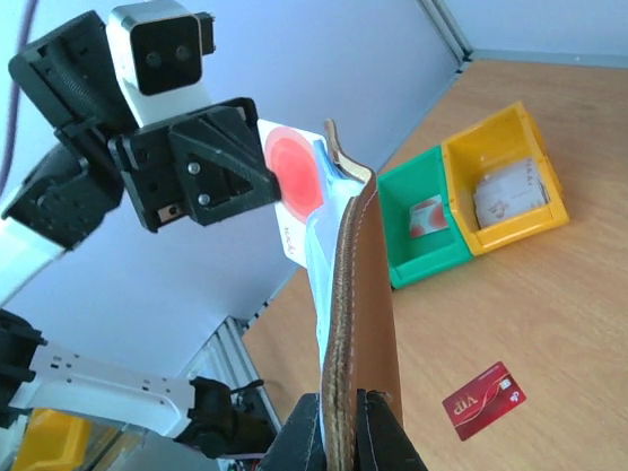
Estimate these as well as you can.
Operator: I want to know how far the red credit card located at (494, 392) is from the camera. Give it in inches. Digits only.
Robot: 19.2
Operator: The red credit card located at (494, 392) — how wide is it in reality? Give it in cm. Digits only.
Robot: 4.8
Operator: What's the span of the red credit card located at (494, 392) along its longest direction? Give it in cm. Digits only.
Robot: 8.4
